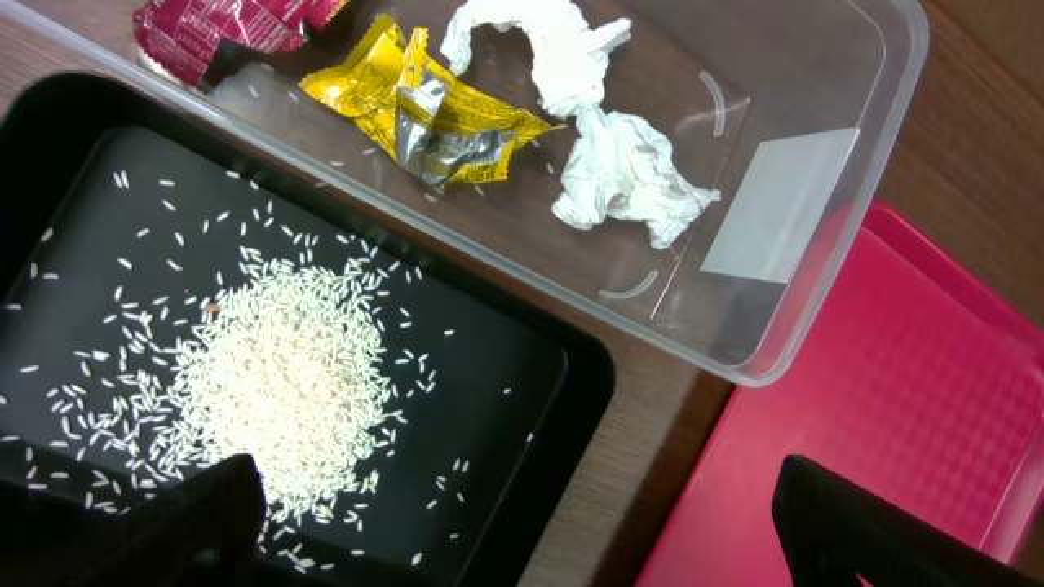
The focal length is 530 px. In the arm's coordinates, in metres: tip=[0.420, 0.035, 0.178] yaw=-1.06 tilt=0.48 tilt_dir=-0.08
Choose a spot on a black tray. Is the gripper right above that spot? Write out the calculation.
Black tray: pixel (85, 129)
Spot straight below the gripper: (420, 339)
Error right in the image ≈ -0.140 m
Error up in the image ≈ 0.094 m
Image right, in the arm's axes = (cos(yaw), sin(yaw)) = (cos(-1.06), sin(-1.06)) = (0.489, -0.872)
Image up, in the arm's axes = (-sin(yaw), cos(yaw)) = (0.872, 0.489)
Move = error right * image right + error up * image up = -0.140 * (0.489, -0.872) + 0.094 * (0.872, 0.489) = (0.014, 0.168) m
Target = tip + move = (0.420, 0.035) + (0.014, 0.168) = (0.434, 0.203) m
Length of the move = sqrt(0.014^2 + 0.168^2) = 0.169 m
Lined up (within 0.02 m)? 0.169 >= 0.02, so no
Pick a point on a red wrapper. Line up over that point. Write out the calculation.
Red wrapper: pixel (183, 26)
Spot straight below the gripper: (420, 339)
Error right in the image ≈ -0.098 m
Error up in the image ≈ 0.135 m
Image right, in the arm's axes = (cos(yaw), sin(yaw)) = (cos(-1.06), sin(-1.06)) = (0.489, -0.872)
Image up, in the arm's axes = (-sin(yaw), cos(yaw)) = (0.872, 0.489)
Move = error right * image right + error up * image up = -0.098 * (0.489, -0.872) + 0.135 * (0.872, 0.489) = (0.070, 0.151) m
Target = tip + move = (0.420, 0.035) + (0.070, 0.151) = (0.490, 0.186) m
Length of the move = sqrt(0.070^2 + 0.151^2) = 0.166 m
Lined up before the move (within 0.02 m)? 0.166 >= 0.02, so no
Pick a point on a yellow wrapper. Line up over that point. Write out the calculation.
Yellow wrapper: pixel (367, 88)
Spot straight below the gripper: (420, 339)
Error right in the image ≈ -0.026 m
Error up in the image ≈ 0.120 m
Image right, in the arm's axes = (cos(yaw), sin(yaw)) = (cos(-1.06), sin(-1.06)) = (0.489, -0.872)
Image up, in the arm's axes = (-sin(yaw), cos(yaw)) = (0.872, 0.489)
Move = error right * image right + error up * image up = -0.026 * (0.489, -0.872) + 0.120 * (0.872, 0.489) = (0.092, 0.081) m
Target = tip + move = (0.420, 0.035) + (0.092, 0.081) = (0.512, 0.116) m
Length of the move = sqrt(0.092^2 + 0.081^2) = 0.123 m
Lined up before the move (within 0.02 m)? 0.123 >= 0.02, so no
